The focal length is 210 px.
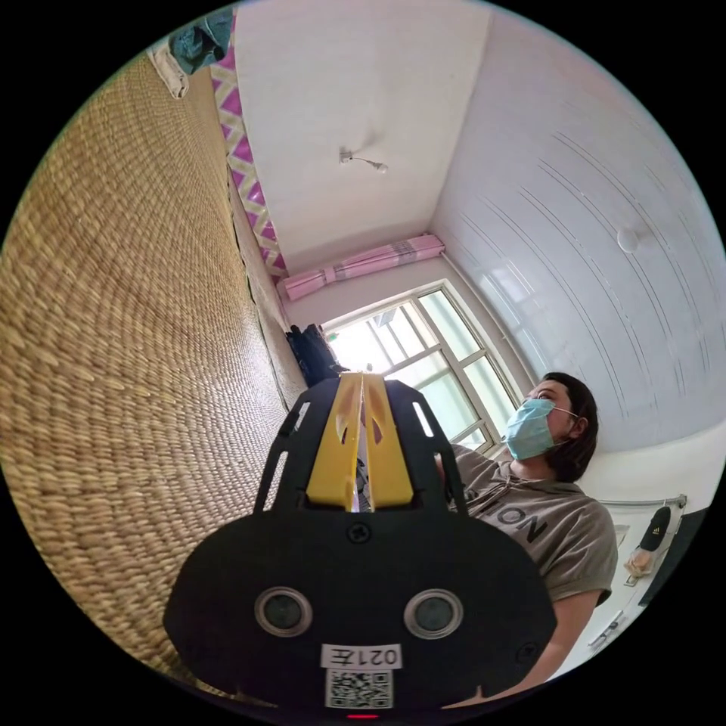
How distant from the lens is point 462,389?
6.728 feet

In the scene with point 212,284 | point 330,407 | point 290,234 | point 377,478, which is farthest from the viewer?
point 290,234

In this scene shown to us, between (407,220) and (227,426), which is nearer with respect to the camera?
(227,426)

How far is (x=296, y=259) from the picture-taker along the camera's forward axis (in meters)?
1.903

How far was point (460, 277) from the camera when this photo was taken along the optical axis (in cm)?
233.3

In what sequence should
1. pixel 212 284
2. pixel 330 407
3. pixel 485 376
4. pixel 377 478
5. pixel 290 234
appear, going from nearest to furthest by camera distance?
pixel 377 478
pixel 330 407
pixel 212 284
pixel 290 234
pixel 485 376

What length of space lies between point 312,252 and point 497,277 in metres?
1.940

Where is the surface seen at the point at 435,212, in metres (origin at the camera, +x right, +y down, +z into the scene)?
(0.842, -1.862, 2.061)

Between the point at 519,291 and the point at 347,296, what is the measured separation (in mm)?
1754

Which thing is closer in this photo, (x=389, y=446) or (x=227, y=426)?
(x=389, y=446)

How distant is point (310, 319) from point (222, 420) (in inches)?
77.49

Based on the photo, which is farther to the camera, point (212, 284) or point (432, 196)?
point (432, 196)

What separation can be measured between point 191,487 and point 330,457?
65 millimetres

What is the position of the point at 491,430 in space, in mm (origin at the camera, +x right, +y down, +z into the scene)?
(1302, 652, 1925)

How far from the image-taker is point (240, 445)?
12.7 centimetres

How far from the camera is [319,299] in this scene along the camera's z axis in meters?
2.029

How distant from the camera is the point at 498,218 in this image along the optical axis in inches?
57.12

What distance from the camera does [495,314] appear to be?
212.1cm

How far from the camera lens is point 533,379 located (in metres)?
1.957

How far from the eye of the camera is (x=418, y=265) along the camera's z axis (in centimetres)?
233.1

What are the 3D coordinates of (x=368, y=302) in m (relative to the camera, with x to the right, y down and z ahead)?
(0.030, -0.657, 2.095)

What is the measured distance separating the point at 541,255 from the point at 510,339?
1009mm

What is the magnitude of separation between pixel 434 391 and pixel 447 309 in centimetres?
102.7
